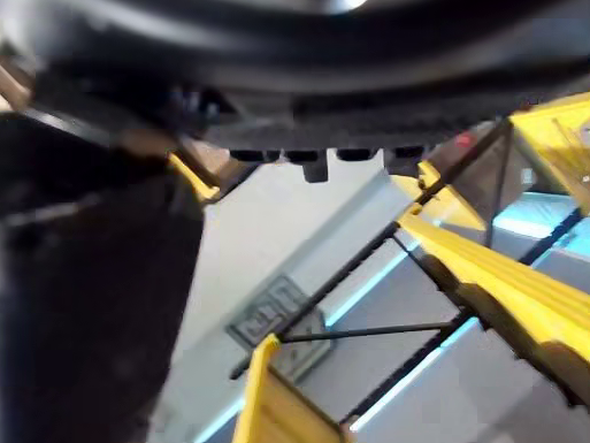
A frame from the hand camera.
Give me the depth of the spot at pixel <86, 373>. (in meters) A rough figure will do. Estimated at 0.05 m.
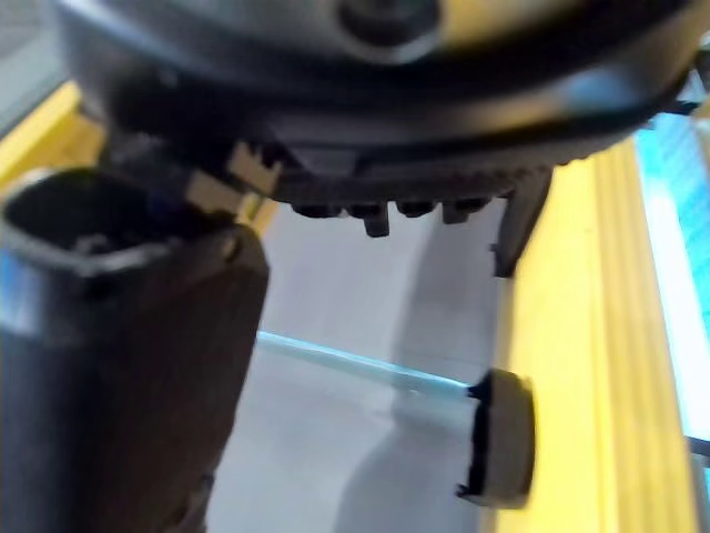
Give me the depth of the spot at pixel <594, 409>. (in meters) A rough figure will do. Estimated at 0.13 m.
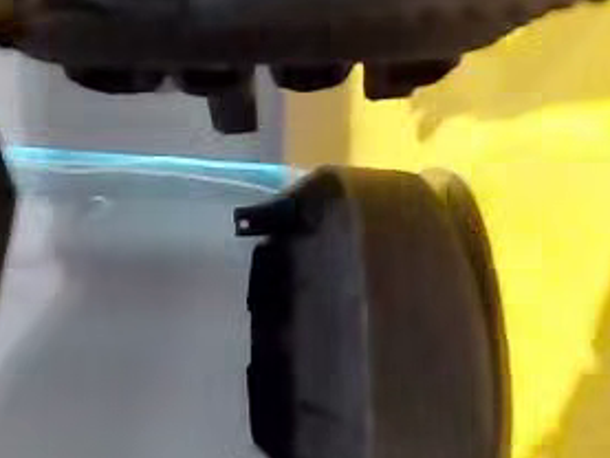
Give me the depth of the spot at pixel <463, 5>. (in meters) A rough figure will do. Estimated at 0.07 m.
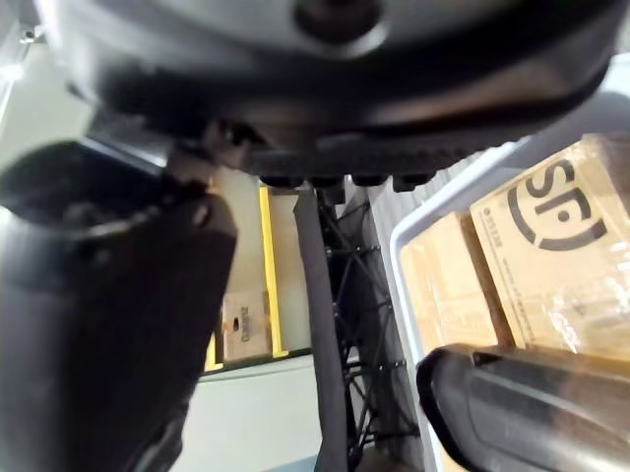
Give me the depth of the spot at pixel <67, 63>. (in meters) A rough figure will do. Estimated at 0.05 m.
